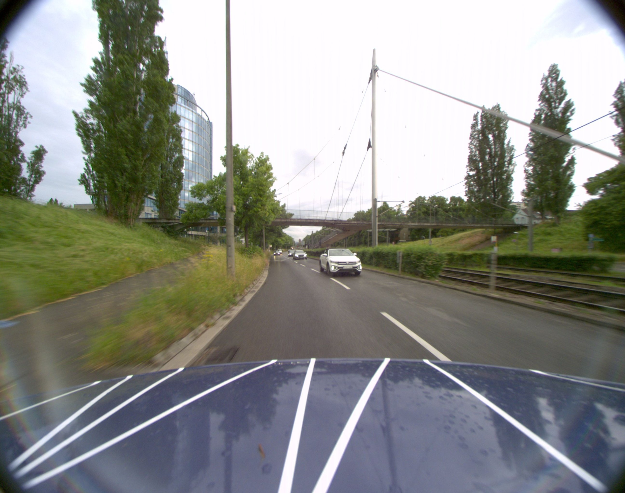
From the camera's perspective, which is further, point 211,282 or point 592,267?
point 592,267

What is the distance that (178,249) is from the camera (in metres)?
16.3

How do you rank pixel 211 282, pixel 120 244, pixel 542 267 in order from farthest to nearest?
pixel 542 267 > pixel 120 244 > pixel 211 282

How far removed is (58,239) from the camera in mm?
9258

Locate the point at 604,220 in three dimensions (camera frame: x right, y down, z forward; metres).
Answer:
(32.48, -3.13, 24.52)

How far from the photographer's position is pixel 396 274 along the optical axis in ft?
40.1

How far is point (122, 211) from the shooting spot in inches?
664

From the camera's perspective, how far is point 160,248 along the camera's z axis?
15247 millimetres

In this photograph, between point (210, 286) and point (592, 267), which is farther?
point (592, 267)

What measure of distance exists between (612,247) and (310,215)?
115 ft

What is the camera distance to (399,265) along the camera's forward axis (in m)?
11.3

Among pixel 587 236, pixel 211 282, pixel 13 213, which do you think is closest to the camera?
pixel 211 282

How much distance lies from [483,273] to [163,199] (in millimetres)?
34268

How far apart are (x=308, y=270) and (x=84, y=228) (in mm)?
13117

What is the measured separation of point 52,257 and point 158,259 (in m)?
4.04

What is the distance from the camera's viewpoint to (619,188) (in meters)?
24.1

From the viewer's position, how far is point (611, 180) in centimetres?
2638

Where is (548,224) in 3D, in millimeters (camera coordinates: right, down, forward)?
(40200, -4214, 37595)

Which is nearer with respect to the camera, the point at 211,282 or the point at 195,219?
the point at 211,282

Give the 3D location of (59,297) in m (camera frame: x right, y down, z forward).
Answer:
(-6.43, 1.22, 5.55)

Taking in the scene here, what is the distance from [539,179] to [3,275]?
184 feet

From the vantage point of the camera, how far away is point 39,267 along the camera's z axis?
626 cm

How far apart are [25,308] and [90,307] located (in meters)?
0.96
